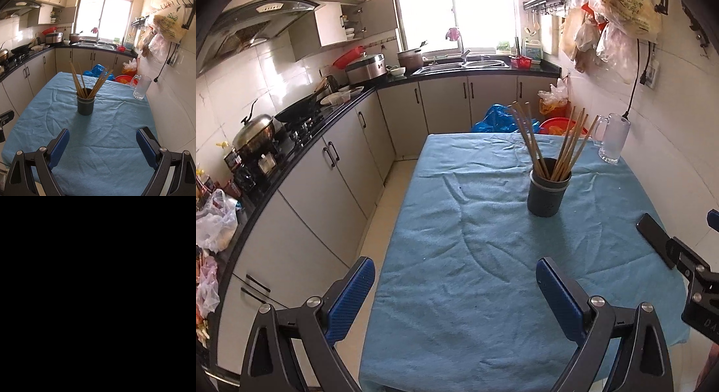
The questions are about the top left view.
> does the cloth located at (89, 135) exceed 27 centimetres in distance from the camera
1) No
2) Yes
2
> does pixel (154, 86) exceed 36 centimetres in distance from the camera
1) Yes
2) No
1
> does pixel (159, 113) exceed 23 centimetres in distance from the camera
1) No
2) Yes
2
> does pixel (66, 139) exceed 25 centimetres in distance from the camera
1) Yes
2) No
2
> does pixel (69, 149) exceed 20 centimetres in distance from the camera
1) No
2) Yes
2
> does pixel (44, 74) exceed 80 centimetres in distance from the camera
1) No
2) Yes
2
